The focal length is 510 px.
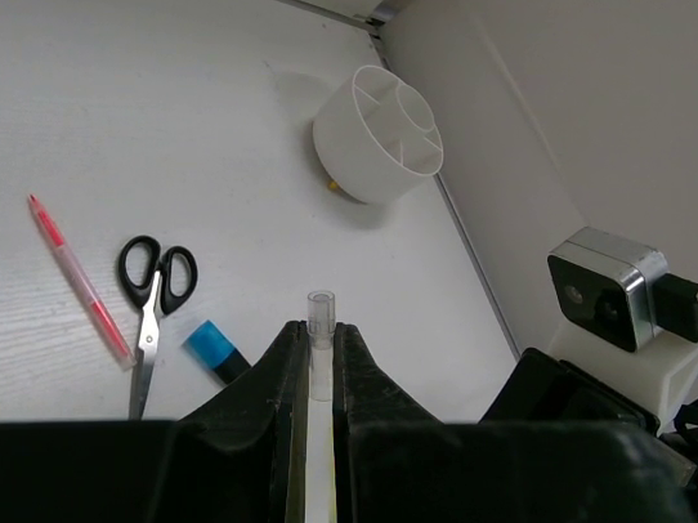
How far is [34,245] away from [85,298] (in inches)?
2.01

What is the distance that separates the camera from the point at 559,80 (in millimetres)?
724

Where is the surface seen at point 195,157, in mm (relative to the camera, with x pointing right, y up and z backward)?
(-148, 99, -486)

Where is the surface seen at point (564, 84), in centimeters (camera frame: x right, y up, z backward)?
(30.6, 25.1, -72.1)

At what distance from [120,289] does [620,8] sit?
0.69 m

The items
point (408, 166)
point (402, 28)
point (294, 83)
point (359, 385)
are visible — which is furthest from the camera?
point (402, 28)

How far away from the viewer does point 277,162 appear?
56.0 centimetres

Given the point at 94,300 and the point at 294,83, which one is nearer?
the point at 94,300

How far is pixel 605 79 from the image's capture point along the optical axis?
0.68m

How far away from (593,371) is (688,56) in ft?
1.93

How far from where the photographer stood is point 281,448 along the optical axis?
0.07m

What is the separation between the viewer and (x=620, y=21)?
0.67m

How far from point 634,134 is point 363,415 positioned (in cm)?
72.3

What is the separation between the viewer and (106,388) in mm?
348

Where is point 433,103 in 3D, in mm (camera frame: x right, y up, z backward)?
(143, 267, -862)

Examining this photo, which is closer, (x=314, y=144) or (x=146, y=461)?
(x=146, y=461)

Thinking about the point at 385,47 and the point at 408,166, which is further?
the point at 385,47

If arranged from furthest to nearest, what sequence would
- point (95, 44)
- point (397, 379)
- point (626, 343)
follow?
point (397, 379) → point (95, 44) → point (626, 343)

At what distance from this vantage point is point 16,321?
328 millimetres

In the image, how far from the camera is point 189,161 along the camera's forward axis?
480 mm

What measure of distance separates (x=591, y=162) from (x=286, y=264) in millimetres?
469

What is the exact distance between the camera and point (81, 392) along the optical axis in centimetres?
33.7

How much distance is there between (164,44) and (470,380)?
522 mm
